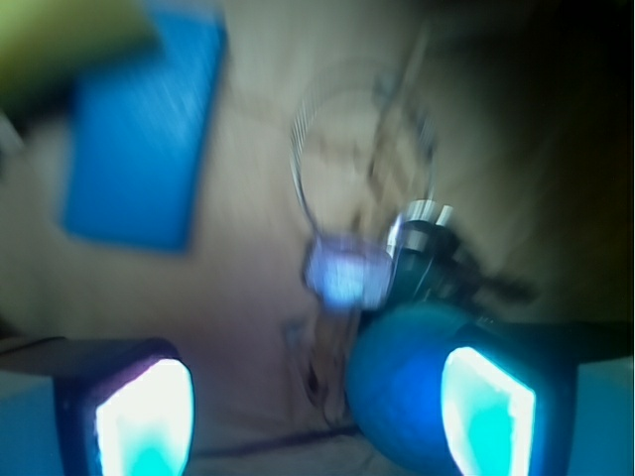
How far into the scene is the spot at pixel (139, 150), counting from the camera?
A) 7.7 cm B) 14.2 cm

A

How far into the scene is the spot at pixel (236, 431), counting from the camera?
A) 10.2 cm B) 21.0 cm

A

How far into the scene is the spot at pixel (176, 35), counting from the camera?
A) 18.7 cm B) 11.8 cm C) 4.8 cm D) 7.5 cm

D

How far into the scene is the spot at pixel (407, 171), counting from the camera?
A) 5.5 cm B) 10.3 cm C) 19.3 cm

B

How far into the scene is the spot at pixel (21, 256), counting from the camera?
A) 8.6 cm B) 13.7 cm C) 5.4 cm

A

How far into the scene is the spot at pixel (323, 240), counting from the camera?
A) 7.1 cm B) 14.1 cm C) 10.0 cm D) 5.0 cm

C

